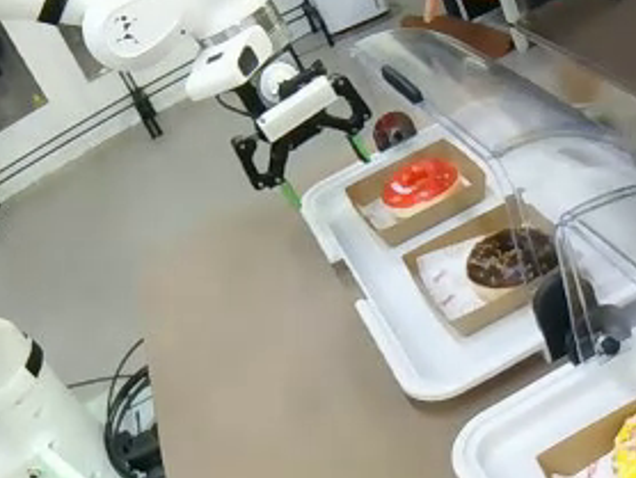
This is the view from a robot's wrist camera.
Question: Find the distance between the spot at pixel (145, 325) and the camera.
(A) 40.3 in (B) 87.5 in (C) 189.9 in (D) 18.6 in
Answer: A

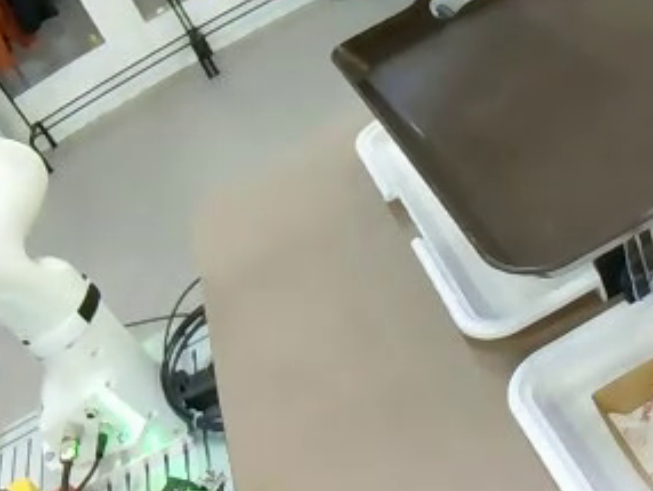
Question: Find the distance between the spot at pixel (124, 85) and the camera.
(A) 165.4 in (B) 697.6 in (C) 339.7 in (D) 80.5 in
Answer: A

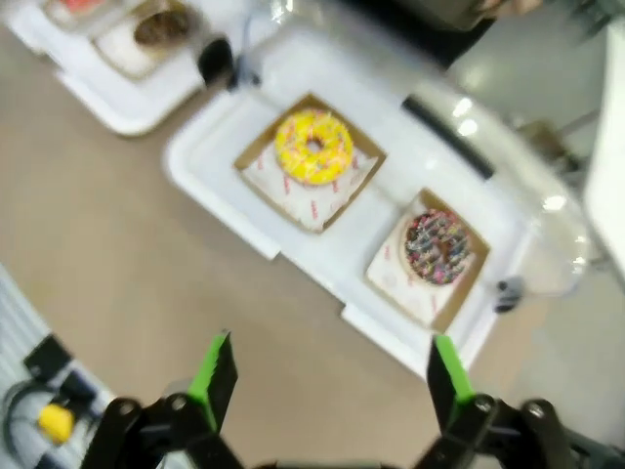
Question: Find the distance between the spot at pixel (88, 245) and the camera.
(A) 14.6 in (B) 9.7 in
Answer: A

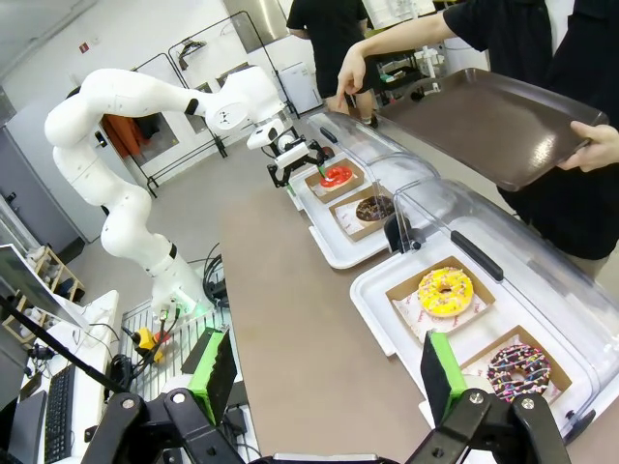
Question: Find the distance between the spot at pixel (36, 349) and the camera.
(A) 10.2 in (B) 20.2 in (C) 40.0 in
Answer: C

